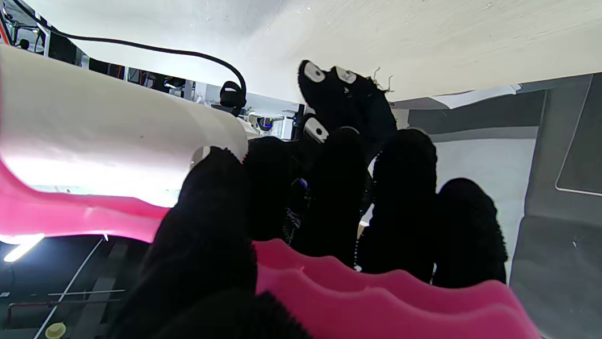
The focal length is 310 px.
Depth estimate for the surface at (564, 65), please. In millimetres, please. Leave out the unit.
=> 375
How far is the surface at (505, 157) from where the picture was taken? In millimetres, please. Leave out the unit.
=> 568
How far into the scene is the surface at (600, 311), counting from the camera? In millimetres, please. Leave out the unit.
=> 386
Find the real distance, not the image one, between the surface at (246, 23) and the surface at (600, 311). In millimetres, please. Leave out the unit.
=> 582
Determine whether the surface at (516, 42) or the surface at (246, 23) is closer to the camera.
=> surface at (516, 42)
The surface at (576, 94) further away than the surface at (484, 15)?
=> yes
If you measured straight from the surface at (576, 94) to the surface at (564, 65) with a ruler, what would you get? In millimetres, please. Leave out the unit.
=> 149
